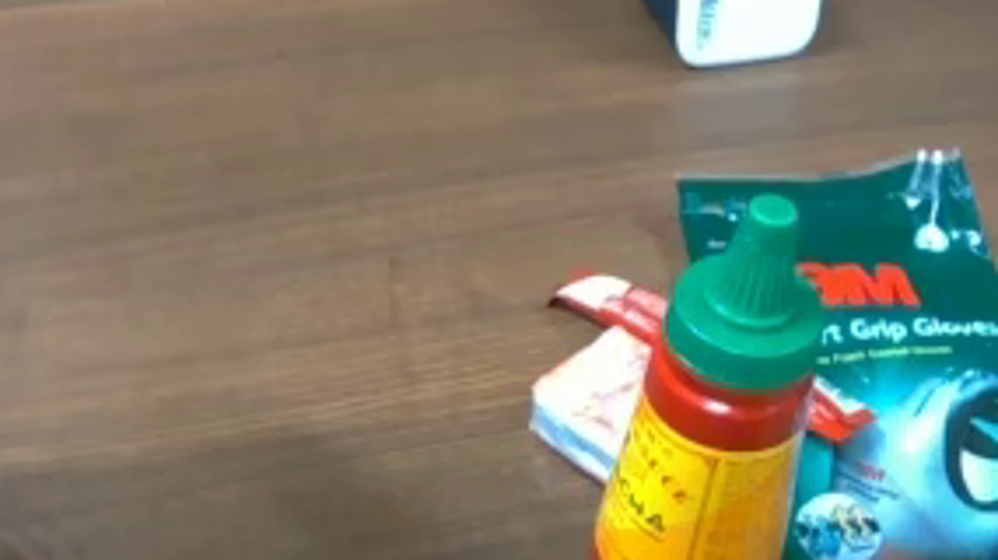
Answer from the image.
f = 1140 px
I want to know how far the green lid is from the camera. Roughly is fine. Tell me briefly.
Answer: Around 286 millimetres.
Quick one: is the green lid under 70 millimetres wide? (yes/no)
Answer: yes
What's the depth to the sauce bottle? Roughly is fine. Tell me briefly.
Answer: It's about 326 millimetres away.
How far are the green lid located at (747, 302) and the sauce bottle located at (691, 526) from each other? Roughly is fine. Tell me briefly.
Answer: 74 millimetres
